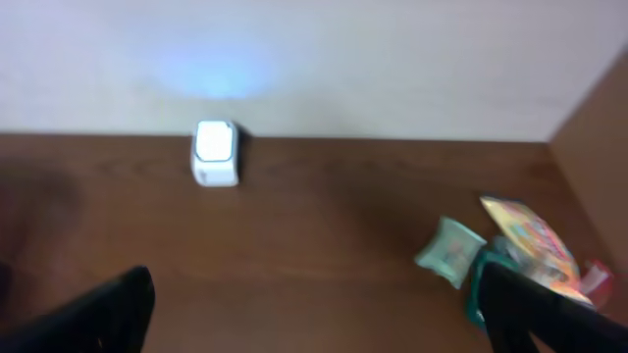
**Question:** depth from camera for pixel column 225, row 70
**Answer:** 62.0 centimetres

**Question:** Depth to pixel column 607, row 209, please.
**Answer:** 61.7 centimetres

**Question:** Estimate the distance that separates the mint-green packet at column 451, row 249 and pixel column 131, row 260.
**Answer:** 61.0 centimetres

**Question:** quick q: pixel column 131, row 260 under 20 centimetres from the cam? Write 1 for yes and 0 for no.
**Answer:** 0

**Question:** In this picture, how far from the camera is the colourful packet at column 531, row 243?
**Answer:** 55.5 centimetres

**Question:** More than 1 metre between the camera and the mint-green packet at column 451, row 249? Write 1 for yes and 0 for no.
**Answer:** 0

